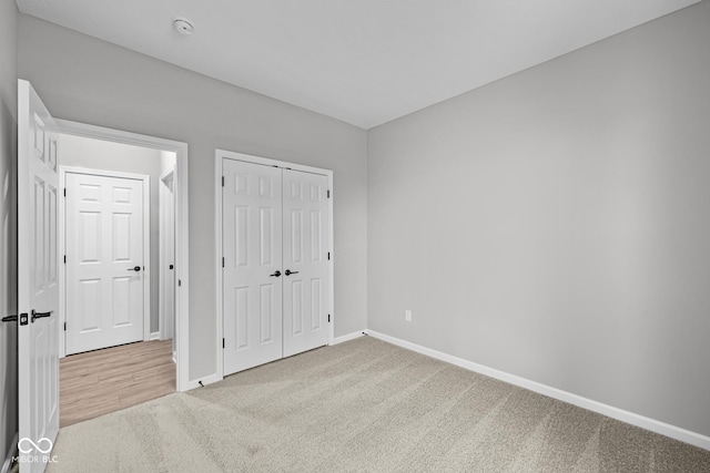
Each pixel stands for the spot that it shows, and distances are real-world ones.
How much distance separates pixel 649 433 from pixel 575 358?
0.57 metres

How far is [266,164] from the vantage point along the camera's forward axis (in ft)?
10.7

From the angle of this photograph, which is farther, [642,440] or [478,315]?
[478,315]

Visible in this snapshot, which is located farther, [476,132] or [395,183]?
[395,183]

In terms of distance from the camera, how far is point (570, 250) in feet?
8.29

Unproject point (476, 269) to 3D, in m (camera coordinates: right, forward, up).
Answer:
(1.20, 3.14, -0.33)

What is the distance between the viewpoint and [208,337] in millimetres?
2871

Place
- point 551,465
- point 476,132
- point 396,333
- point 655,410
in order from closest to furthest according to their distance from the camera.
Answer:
point 551,465
point 655,410
point 476,132
point 396,333

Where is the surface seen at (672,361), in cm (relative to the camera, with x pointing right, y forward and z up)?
(210, 209, -83)

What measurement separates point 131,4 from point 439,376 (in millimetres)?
3715

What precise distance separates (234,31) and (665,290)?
347 cm

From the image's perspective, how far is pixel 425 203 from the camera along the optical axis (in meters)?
3.57

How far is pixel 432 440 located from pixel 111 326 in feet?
12.7

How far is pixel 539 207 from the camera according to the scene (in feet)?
8.84

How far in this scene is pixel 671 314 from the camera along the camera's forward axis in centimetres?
209

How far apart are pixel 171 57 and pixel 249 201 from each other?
1323 millimetres

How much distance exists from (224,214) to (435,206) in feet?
7.13

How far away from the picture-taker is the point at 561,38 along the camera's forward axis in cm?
234

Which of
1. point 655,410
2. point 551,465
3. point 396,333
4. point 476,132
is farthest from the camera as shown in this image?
point 396,333

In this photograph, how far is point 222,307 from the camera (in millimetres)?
2953

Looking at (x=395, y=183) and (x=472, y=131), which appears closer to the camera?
(x=472, y=131)

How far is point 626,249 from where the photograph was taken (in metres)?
2.26

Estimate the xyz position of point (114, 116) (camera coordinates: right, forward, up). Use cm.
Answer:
(-182, 239, 91)
